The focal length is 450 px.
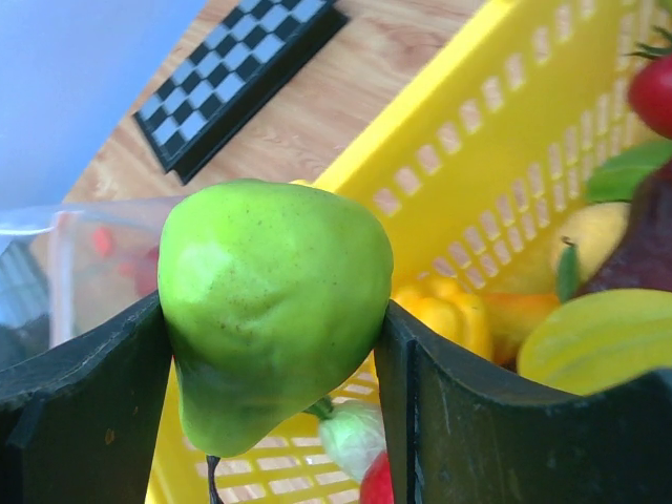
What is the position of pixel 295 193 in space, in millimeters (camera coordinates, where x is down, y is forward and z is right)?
(-15, 115, -11)

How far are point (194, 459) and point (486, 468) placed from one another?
20.0 centimetres

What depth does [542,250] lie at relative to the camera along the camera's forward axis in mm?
391

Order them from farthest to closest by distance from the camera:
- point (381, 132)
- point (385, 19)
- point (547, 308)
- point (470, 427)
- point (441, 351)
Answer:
point (385, 19)
point (547, 308)
point (381, 132)
point (441, 351)
point (470, 427)

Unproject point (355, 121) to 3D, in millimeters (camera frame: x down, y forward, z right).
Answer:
(-153, 530, 22)

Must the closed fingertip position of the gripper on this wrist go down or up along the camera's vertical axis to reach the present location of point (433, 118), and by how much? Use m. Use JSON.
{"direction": "up", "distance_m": 0.083}

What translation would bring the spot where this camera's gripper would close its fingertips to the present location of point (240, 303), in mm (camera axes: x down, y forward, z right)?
(-5, -44, -2)

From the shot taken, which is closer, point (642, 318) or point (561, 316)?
point (642, 318)

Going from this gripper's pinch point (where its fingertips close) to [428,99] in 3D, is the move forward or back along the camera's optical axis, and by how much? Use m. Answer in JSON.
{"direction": "forward", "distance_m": 0.070}

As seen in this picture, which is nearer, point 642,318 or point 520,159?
point 642,318

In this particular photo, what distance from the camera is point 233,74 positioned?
1.945ft

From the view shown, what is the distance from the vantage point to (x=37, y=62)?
2.148 feet

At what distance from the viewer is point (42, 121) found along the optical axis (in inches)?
27.60

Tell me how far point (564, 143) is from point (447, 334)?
15.9cm

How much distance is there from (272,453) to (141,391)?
0.602 feet

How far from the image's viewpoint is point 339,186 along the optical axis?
221 millimetres

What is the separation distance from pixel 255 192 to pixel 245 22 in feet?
1.98

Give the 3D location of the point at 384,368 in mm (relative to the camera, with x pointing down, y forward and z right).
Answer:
(32, 128, 13)

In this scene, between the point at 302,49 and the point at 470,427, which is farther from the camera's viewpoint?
the point at 302,49

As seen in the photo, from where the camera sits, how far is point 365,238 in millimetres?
119

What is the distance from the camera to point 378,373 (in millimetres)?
136

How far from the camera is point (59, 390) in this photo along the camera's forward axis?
0.07 meters

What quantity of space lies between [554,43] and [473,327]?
159mm

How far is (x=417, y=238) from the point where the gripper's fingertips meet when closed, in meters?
0.15

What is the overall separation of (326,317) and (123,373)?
0.159 ft

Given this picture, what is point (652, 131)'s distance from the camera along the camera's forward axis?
33.4 centimetres

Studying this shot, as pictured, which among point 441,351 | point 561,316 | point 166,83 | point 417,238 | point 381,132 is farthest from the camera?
point 166,83
